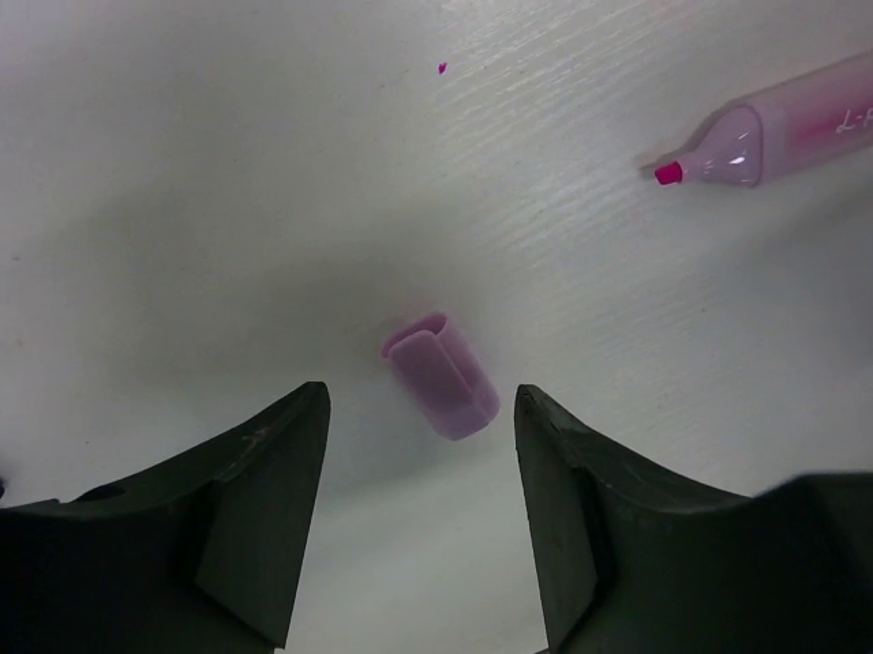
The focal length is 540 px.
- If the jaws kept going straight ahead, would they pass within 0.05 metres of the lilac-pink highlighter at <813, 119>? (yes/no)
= No.
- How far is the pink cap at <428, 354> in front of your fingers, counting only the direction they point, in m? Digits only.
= 0.011
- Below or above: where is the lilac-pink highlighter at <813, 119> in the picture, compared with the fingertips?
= Above.
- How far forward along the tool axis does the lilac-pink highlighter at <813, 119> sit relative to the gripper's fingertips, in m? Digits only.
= 0.048
